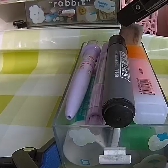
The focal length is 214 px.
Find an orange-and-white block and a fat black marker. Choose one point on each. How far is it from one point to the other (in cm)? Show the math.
Orange-and-white block: at (143, 82), depth ≈ 14.5 cm
Fat black marker: at (118, 80), depth ≈ 12.3 cm
Offset in the image plane ≈ 1.8 cm
Depth offset = 14.5 - 12.3 = 2.2 cm
Distance = sqrt(offset in the image plane^2 + depth offset^2) = sqrt(1.8^2 + 2.2^2) = 2.8 cm
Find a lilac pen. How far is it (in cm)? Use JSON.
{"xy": [80, 80], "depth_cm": 15.3}
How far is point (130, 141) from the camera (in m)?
0.116
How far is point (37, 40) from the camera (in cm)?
27.5
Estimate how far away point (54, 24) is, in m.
0.304
